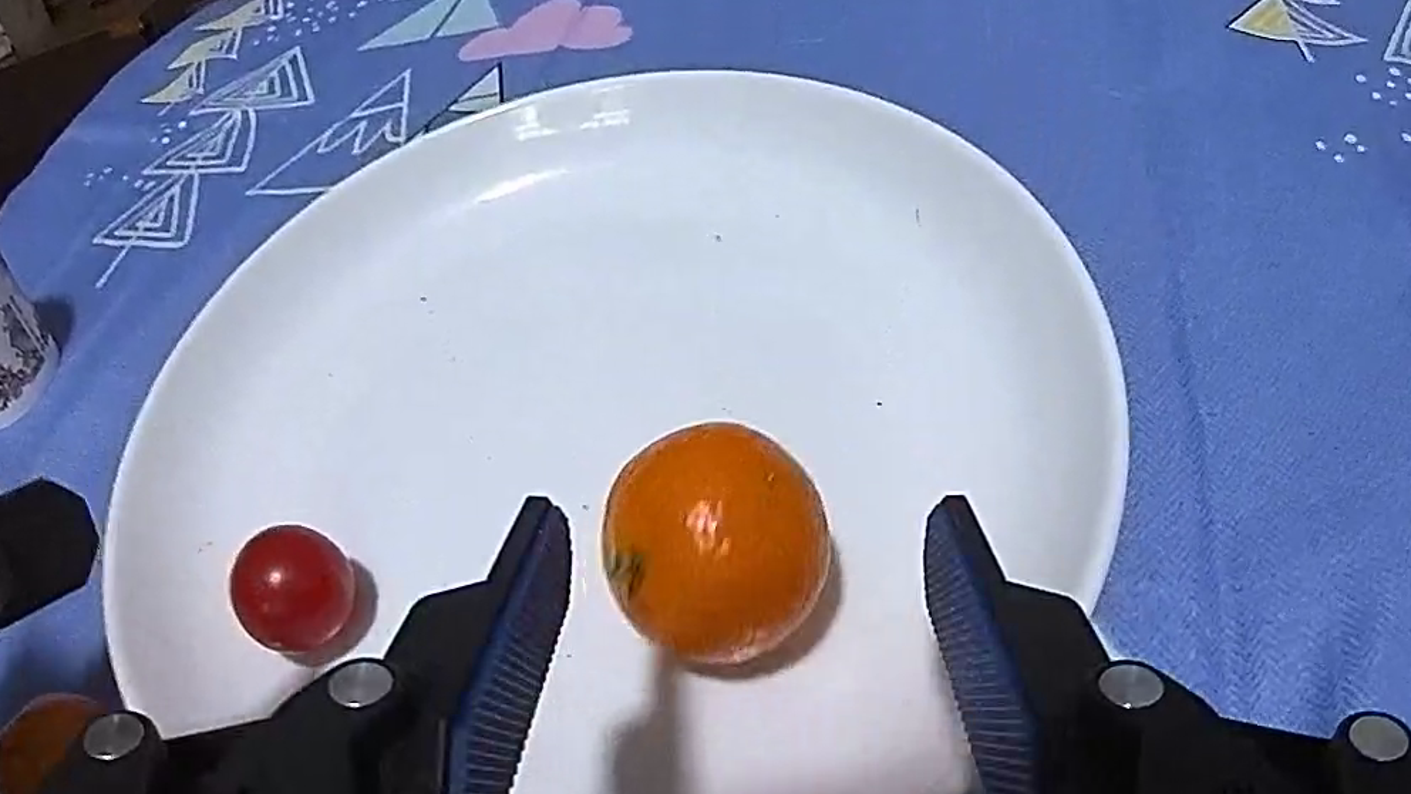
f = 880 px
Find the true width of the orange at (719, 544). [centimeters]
4.3 centimetres.
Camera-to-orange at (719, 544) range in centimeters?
14.8 centimetres.
